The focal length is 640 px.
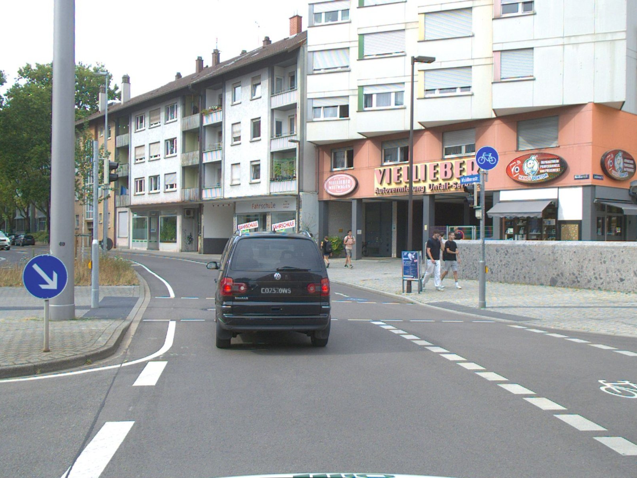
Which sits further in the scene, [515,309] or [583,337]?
[515,309]

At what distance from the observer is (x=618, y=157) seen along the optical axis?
28.7 meters

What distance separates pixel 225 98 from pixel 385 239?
1607cm

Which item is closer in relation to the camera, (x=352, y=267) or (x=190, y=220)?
(x=352, y=267)

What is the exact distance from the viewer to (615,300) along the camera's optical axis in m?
17.5

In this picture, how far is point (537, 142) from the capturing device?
29650 millimetres

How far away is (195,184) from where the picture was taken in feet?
175

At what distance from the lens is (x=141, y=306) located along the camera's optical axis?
1570cm

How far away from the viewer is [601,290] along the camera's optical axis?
766 inches

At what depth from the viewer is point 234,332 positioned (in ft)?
28.9

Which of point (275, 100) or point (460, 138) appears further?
point (275, 100)

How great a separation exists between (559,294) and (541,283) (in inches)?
107

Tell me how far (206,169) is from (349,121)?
53.3 ft

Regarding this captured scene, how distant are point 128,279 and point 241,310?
12519 mm

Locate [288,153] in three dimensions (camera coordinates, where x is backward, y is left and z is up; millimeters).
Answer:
(-43036, 2029, 5477)

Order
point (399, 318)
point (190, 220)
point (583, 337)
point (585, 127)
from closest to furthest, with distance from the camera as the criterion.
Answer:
point (583, 337), point (399, 318), point (585, 127), point (190, 220)

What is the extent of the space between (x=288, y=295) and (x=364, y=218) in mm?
34962

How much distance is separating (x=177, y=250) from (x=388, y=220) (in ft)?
60.5

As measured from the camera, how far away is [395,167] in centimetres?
3627

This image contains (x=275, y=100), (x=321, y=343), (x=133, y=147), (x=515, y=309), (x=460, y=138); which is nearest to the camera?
(x=321, y=343)

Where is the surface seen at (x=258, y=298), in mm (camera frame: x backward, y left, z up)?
(-8870, 828, -784)

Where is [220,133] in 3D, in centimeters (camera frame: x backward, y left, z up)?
(-5043, 770, 789)

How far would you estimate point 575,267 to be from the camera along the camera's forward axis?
68.0 ft
